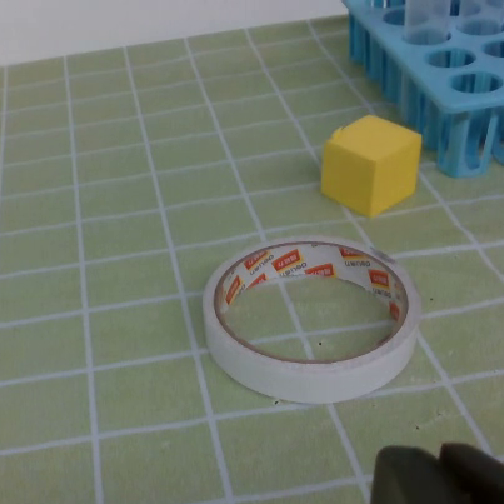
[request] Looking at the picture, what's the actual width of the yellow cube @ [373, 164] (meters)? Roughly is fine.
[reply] 0.05 meters.
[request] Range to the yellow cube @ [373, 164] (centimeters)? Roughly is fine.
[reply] 40 centimeters.
